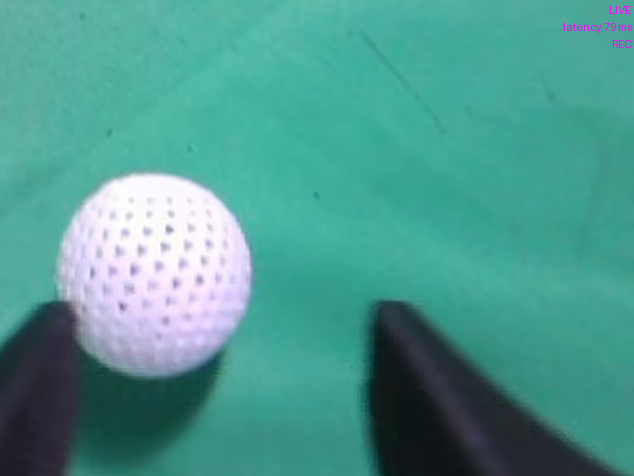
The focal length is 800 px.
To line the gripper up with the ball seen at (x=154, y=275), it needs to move 14 mm to the left.
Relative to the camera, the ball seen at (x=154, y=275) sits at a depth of 154 mm.
